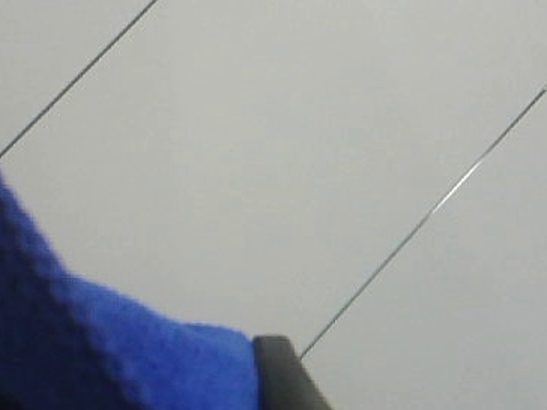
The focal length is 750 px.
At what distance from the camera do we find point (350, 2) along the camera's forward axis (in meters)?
0.765

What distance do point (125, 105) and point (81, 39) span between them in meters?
0.083

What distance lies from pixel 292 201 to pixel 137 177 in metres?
0.151

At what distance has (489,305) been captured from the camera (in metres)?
0.708

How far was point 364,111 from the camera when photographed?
0.742 m

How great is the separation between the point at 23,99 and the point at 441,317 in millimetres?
452

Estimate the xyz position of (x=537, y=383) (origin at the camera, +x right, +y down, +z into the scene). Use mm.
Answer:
(237, 161, 694)

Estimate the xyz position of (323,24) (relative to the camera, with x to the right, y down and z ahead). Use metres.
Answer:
(0.050, -0.182, 0.759)

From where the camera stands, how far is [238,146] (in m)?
0.730

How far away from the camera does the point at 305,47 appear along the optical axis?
0.753 metres

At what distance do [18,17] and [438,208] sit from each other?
45.7 centimetres

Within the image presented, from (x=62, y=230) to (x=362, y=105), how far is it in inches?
12.40

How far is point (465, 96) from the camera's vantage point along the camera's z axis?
2.454ft

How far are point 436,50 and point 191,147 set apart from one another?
10.35 inches

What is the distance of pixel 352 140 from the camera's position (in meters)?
0.736

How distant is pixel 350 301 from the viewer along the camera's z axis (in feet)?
2.316

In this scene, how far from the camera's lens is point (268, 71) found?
747 mm

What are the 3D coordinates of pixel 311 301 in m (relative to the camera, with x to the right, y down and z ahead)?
(0.035, 0.089, 0.702)
